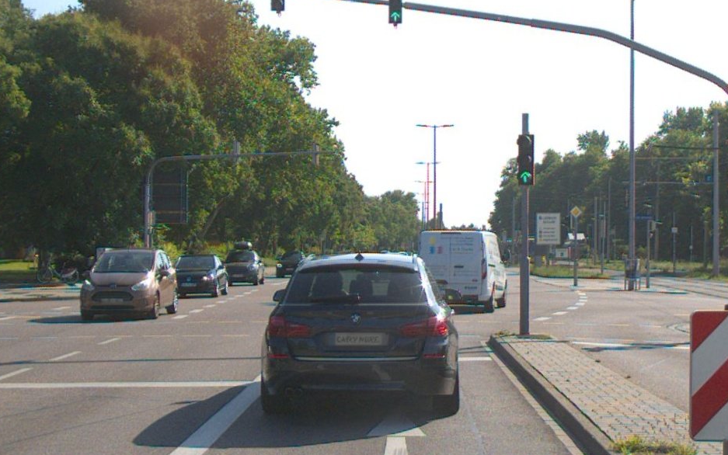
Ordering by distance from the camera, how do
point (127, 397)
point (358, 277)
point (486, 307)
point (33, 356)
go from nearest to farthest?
point (358, 277)
point (127, 397)
point (33, 356)
point (486, 307)

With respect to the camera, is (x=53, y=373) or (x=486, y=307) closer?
(x=53, y=373)

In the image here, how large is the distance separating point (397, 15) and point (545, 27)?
2928mm

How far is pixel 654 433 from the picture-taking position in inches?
369

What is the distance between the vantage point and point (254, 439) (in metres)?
10.2

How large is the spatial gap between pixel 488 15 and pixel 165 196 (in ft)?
130

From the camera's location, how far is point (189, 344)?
68.4ft

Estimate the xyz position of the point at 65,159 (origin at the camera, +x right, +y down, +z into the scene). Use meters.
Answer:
(-12.62, -2.74, 53.50)

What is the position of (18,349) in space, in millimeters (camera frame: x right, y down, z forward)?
(-5583, 1875, 20437)

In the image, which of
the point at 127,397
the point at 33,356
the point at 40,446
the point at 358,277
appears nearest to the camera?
the point at 40,446

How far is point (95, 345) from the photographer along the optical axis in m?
20.7

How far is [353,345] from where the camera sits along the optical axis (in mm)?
10819

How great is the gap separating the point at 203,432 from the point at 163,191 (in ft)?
172

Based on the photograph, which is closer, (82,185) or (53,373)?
(53,373)

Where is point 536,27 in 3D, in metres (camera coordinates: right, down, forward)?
(3.40, -3.76, 24.70)

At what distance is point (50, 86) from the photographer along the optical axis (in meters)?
53.5

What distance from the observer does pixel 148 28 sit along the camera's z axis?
61808 mm

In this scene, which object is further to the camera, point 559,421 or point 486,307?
point 486,307

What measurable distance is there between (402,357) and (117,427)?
2636mm

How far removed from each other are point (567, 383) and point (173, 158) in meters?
45.8

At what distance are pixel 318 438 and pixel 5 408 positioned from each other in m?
3.94

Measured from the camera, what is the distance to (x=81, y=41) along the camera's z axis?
5571 centimetres

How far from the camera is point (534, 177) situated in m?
20.5
